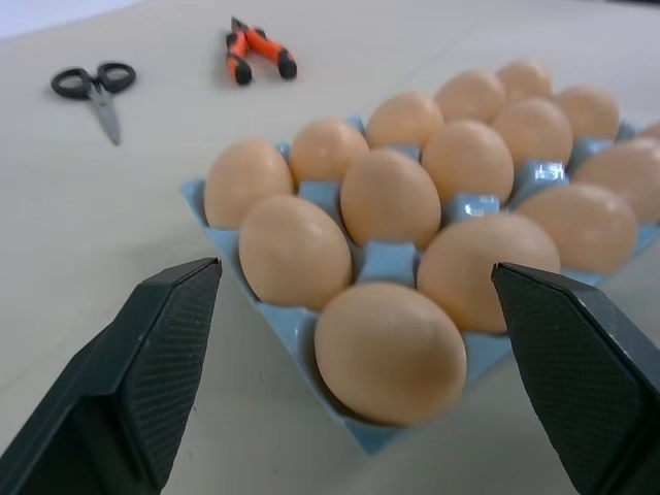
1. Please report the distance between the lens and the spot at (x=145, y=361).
6.2cm
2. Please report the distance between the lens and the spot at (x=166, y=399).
6.8cm
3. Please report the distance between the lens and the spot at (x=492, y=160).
16.5cm
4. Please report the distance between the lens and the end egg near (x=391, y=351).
10.8cm
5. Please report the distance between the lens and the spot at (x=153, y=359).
6.4cm
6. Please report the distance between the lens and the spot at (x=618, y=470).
6.1cm
